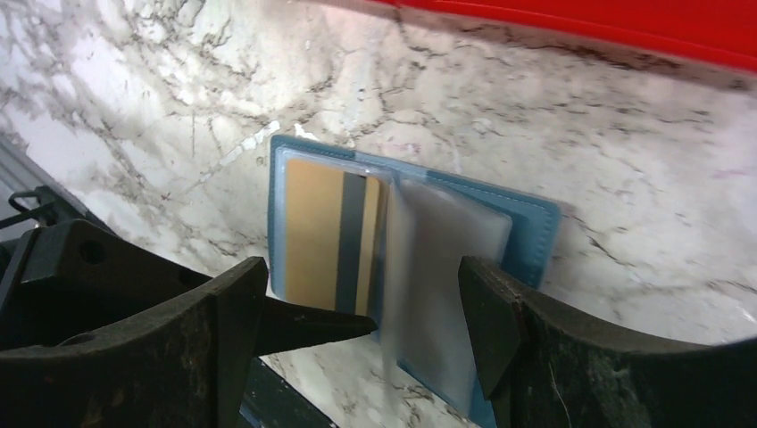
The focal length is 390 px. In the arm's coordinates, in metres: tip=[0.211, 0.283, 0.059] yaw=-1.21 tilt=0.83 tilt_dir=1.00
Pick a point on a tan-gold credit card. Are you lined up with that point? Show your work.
Tan-gold credit card: at (335, 202)
Where the gripper would land if lowered vertically: (412, 238)
Gap right in the image ≈ -0.040 m
Gap up in the image ≈ 0.014 m
Image right, in the arm's axes = (cos(yaw), sin(yaw)) = (cos(-1.21), sin(-1.21)) = (0.353, -0.936)
Image up, in the arm's axes = (-sin(yaw), cos(yaw)) = (0.936, 0.353)
Move = gap right · image right + gap up · image up = -0.040 · (0.353, -0.936) + 0.014 · (0.936, 0.353) = (-0.001, 0.042) m
Target = tip + move = (0.211, 0.283) + (-0.001, 0.042) = (0.210, 0.325) m
Length of the move = √((-0.001)² + 0.042²) = 0.042 m
Lined up (within 0.02 m)? 0.042 ≥ 0.02, so no
